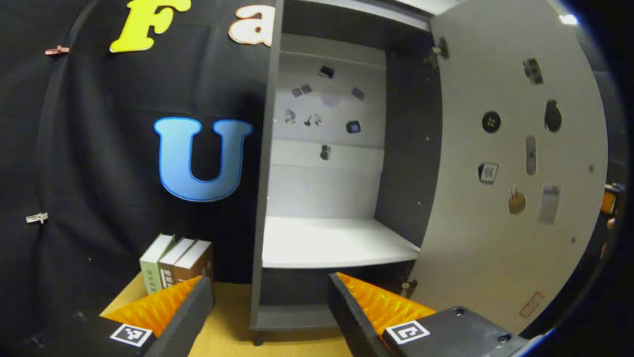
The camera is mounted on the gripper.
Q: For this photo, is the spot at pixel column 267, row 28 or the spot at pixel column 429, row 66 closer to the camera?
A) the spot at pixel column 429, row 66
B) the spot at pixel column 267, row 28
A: A
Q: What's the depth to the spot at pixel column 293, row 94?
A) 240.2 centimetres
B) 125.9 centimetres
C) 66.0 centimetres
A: C
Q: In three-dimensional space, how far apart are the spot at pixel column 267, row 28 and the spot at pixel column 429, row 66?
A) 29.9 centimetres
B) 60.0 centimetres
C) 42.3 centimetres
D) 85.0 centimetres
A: B
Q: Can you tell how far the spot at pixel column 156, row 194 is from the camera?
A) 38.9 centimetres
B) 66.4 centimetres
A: B
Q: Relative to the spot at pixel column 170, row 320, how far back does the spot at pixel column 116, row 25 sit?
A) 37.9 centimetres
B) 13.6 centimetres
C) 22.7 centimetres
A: A
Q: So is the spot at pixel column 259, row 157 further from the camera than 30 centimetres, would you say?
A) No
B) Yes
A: B
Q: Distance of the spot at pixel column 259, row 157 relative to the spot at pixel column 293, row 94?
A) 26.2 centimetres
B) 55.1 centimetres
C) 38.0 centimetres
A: A
